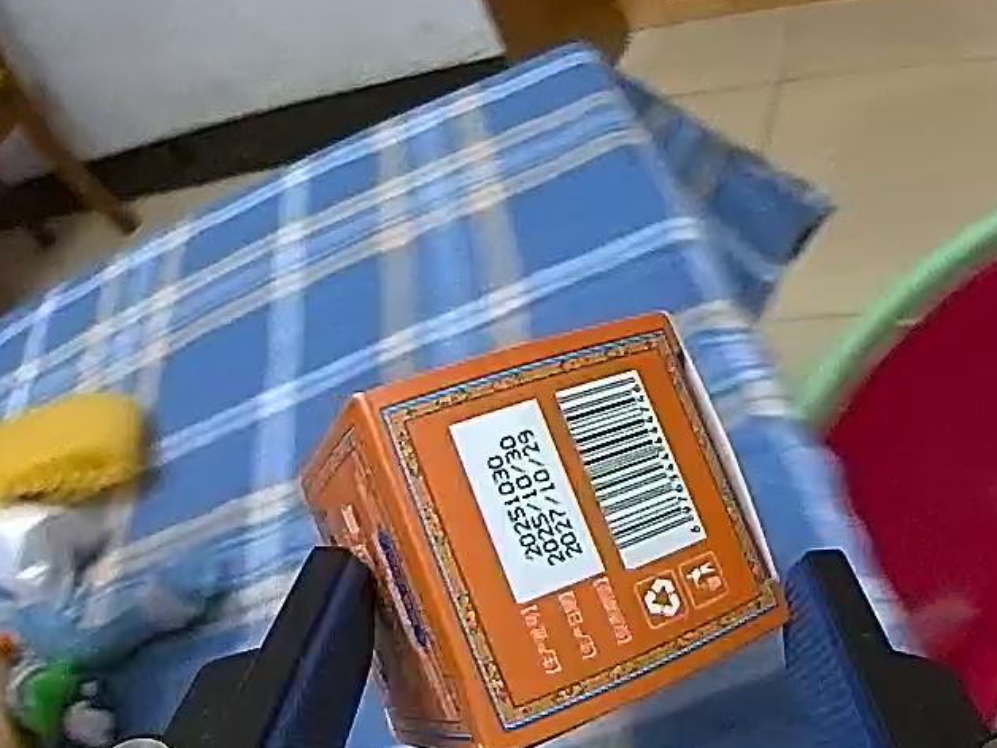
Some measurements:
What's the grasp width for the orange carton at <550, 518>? I'd say 45 millimeters.
